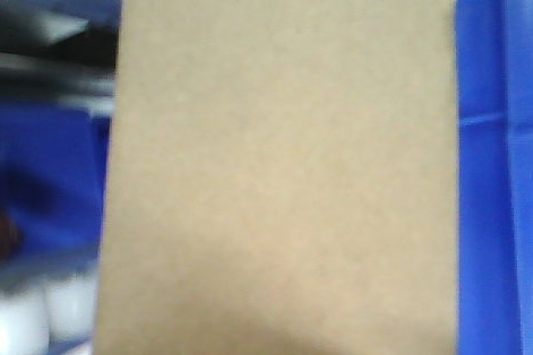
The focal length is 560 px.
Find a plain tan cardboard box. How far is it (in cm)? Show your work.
Pixel: (276, 273)
Endpoints: (100, 271), (456, 271)
Apparent size = 456 − 100 = 356 px
Physical size ≈ 5.3 cm
Depth = focal length × physical size ÷ apparent size = 560 × 5.3 ÷ 356 = 8.3 cm
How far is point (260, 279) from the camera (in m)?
0.080
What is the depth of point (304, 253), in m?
0.080
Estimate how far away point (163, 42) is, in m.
0.088
